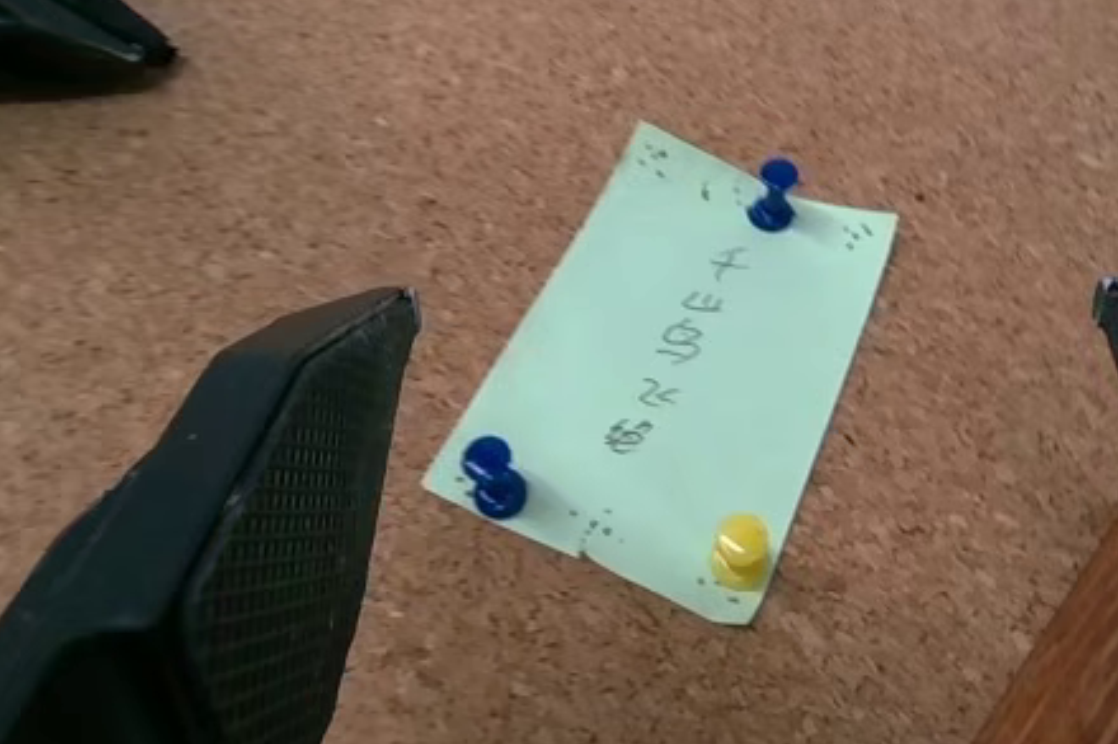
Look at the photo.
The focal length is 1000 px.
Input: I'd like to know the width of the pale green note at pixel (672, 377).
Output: 5.1 cm
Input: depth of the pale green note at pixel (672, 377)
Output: 15.7 cm
